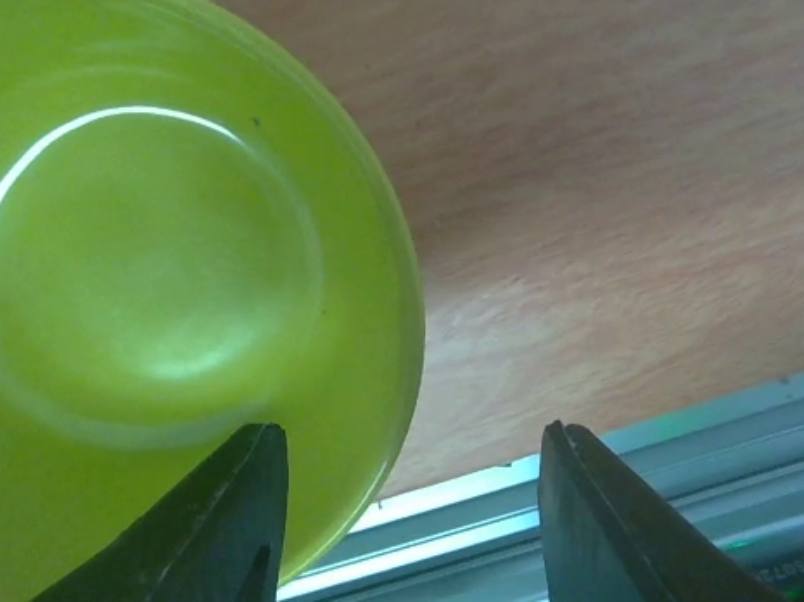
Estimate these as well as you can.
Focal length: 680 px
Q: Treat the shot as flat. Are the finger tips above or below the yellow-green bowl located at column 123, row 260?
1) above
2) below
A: 2) below
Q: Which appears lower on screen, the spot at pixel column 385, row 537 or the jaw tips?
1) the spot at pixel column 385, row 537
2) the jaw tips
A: 1) the spot at pixel column 385, row 537
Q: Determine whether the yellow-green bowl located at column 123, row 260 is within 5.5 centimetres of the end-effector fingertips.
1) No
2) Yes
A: 1) No
